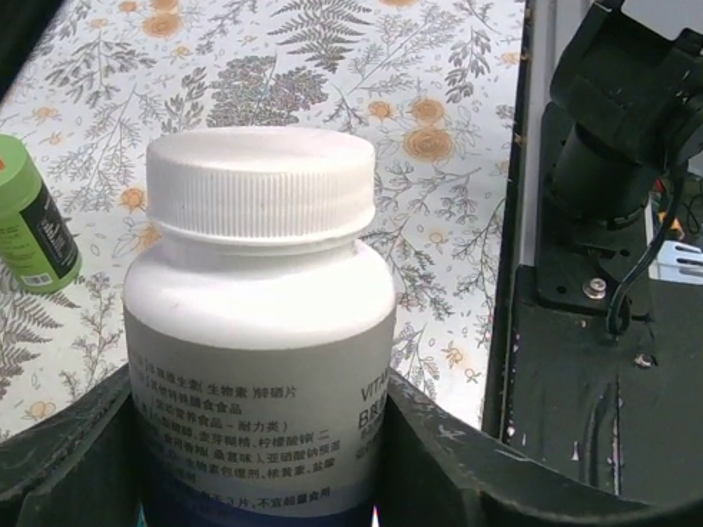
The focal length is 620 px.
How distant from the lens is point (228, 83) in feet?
1.834

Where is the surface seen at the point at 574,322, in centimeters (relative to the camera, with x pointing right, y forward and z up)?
(14.2, 41.7, -3.9)

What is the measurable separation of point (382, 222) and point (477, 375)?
0.136 m

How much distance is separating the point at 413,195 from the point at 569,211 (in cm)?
11.0

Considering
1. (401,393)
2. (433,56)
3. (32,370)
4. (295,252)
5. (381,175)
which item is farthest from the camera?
(433,56)

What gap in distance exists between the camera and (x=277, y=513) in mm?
103

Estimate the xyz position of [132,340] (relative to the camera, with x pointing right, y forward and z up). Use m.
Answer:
(-0.038, 0.103, -0.013)

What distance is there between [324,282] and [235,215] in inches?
0.71

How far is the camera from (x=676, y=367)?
39.9 cm

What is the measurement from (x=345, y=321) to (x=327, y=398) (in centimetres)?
1.3

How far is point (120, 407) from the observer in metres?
0.107

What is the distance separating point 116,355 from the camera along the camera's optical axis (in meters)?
0.390

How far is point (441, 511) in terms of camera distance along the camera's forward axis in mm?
86

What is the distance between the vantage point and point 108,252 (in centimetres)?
44.0

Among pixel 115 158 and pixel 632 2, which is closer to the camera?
pixel 632 2

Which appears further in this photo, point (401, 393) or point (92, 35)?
point (92, 35)

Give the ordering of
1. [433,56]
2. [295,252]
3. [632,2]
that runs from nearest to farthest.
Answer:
[295,252] → [632,2] → [433,56]

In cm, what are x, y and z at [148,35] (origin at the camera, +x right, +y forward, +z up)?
(-20.2, 60.1, 22.7)

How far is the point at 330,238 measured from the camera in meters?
0.095

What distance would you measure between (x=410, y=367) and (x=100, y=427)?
1.026 feet

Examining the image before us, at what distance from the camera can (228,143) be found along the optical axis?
0.100 m

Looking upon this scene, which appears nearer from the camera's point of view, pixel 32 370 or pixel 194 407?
pixel 194 407

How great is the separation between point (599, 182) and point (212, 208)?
0.386m
